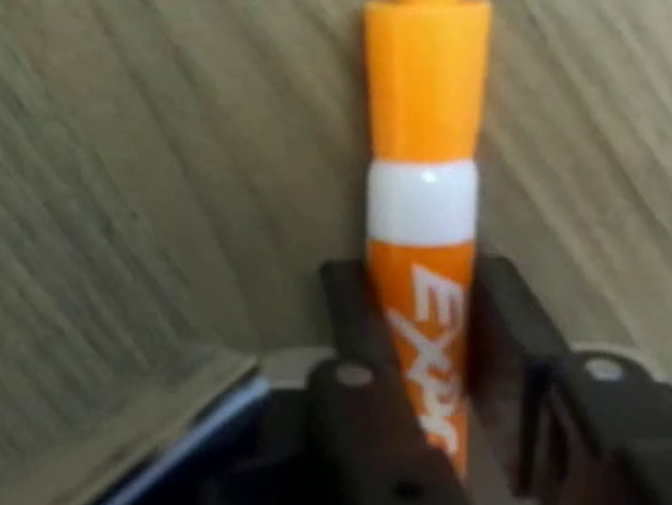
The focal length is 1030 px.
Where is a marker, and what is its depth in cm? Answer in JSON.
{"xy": [426, 24], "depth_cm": 15.1}
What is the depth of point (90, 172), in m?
0.178
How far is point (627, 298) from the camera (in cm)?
17.1
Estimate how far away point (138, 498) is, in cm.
10.3
